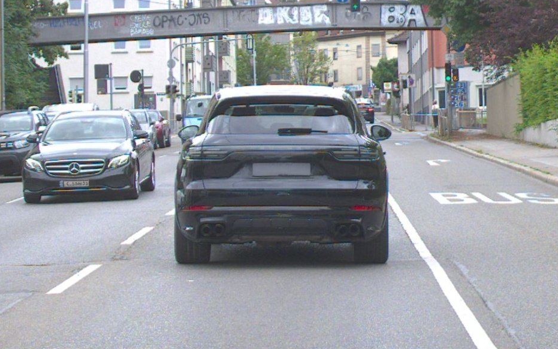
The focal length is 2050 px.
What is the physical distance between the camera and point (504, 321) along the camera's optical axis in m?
14.2

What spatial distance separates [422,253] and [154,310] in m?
5.93

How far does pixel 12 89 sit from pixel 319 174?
161ft

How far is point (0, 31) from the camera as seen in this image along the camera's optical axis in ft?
209

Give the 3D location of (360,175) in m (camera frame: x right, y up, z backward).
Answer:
(0.71, -0.01, -17.84)

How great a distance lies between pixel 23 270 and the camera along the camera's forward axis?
751 inches

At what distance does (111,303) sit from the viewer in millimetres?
15485

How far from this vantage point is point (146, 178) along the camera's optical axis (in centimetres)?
3370

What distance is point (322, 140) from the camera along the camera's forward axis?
1780 cm

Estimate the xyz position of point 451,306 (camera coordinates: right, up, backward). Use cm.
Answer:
(127, -97, -1522)

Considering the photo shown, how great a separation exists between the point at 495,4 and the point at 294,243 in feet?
185

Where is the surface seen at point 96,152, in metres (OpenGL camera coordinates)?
(-2.96, 0.35, -33.43)

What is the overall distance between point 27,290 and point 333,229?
2.76 metres

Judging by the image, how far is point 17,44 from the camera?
66.5m

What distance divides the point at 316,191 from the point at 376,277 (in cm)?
92

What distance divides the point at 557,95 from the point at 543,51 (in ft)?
21.3

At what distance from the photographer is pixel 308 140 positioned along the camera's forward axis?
1779cm

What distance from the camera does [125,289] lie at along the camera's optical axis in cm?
1654
